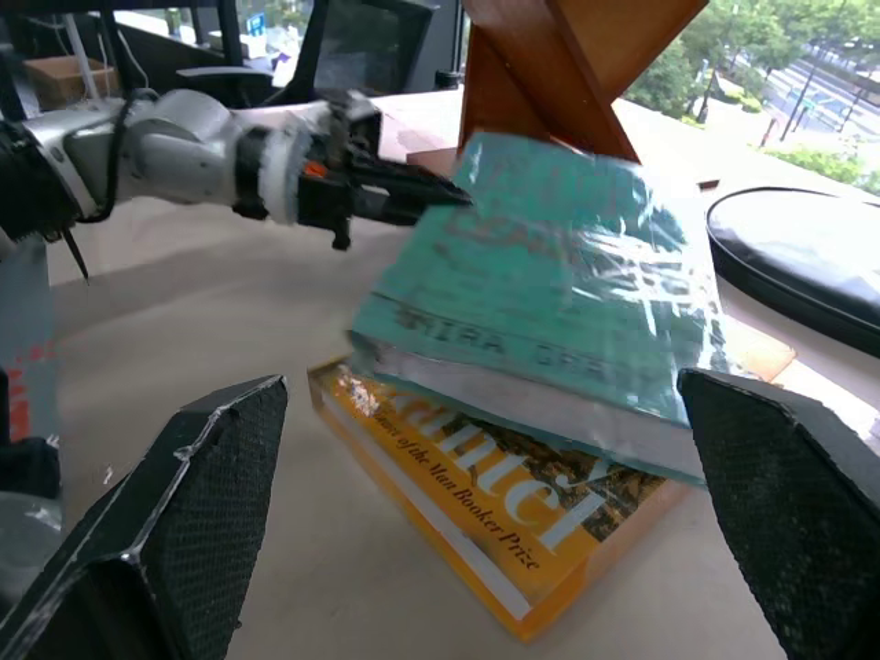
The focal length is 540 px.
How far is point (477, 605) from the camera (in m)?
0.205
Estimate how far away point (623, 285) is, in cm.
23.9
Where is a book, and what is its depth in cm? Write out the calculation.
Position in the image: (547, 305)
Edge pixels: (405, 246), (726, 345)
Size in the image = sqrt((726 - 405)^2 + (345 - 246)^2) = 336 px
Physical size: about 14.5 cm
Distance = focal length * physical size / size in the image = 540 * 14.5 / 336 = 23.3 cm
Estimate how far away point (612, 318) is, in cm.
22.1
